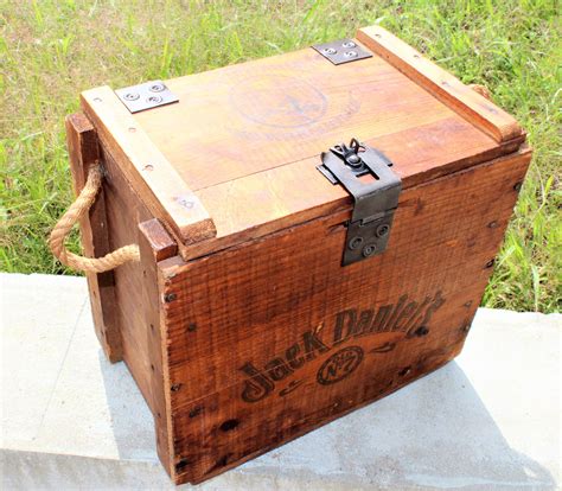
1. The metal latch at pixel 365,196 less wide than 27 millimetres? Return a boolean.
False
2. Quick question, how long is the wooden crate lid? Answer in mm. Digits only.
393
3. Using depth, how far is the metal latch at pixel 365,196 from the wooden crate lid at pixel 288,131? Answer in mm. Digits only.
136
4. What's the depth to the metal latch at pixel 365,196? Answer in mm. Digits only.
1093
